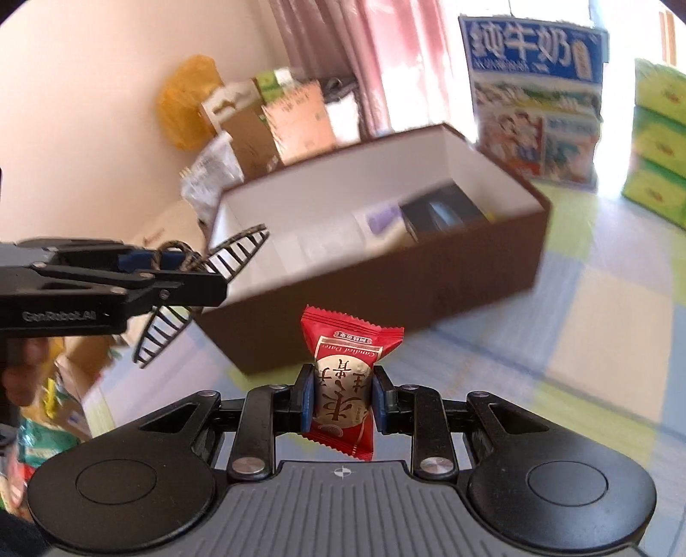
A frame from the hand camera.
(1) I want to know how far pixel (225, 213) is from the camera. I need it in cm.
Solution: 41.0 centimeters
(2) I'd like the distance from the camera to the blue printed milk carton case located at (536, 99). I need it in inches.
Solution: 12.8 inches
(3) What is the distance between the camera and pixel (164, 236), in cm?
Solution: 128.7 centimeters
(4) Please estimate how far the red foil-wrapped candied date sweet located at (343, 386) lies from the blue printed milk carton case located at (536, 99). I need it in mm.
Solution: 465 millimeters
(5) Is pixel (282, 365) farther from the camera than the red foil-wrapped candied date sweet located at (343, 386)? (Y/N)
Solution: Y
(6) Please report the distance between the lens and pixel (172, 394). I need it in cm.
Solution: 33.8 centimeters
